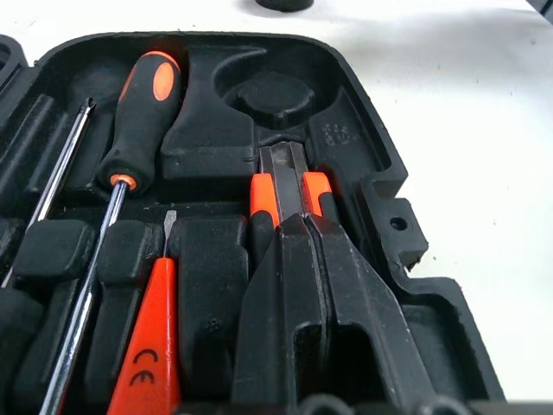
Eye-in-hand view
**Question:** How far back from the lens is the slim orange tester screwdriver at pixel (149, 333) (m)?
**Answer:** 0.081 m

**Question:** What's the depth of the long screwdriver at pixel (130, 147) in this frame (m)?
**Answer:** 0.119 m

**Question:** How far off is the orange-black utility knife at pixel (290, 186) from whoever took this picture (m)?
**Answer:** 0.120 m

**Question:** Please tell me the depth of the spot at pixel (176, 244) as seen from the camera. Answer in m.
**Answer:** 0.097 m

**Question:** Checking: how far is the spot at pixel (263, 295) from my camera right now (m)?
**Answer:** 0.068 m

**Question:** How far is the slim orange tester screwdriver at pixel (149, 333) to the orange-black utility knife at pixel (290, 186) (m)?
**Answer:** 0.065 m

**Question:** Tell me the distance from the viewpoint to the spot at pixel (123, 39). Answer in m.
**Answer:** 0.162 m

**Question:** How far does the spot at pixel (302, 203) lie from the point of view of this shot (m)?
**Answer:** 0.115 m

